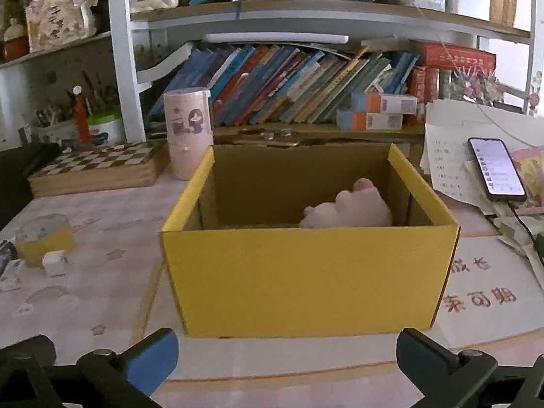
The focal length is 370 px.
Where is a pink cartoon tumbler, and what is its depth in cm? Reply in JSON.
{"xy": [189, 125], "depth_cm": 60.1}
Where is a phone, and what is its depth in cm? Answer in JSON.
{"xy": [503, 182], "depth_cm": 52.7}
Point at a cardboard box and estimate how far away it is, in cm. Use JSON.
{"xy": [245, 272], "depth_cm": 29.0}
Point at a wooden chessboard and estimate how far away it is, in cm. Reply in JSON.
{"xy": [137, 164], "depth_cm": 62.1}
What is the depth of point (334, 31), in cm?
77.3
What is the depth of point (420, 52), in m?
0.763
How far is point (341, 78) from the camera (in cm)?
76.7
